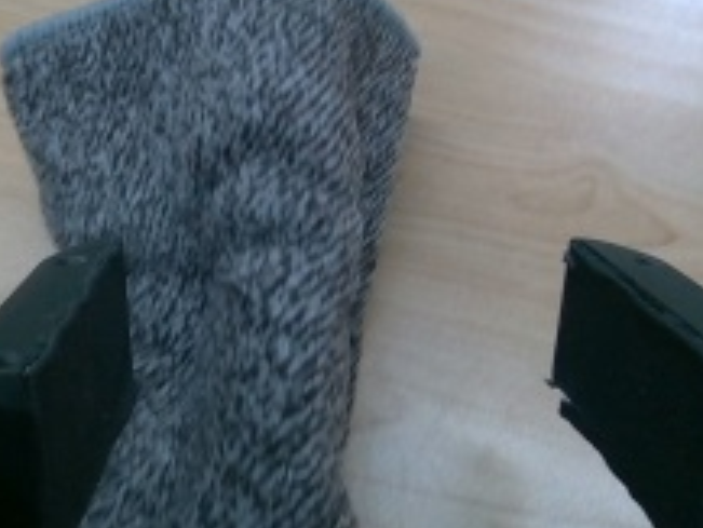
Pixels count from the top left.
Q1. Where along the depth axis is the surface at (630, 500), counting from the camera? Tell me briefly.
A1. The surface at (630, 500) lies at roughly 0.150 m from the camera.

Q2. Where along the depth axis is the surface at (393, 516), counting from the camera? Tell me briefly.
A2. The surface at (393, 516) lies at roughly 0.149 m from the camera.

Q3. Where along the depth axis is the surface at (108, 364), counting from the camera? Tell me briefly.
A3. The surface at (108, 364) lies at roughly 0.088 m from the camera.

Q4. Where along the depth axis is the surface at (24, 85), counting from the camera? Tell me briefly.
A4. The surface at (24, 85) lies at roughly 0.147 m from the camera.

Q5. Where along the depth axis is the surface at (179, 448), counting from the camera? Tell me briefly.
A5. The surface at (179, 448) lies at roughly 0.114 m from the camera.

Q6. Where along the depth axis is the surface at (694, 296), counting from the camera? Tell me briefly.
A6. The surface at (694, 296) lies at roughly 0.087 m from the camera.

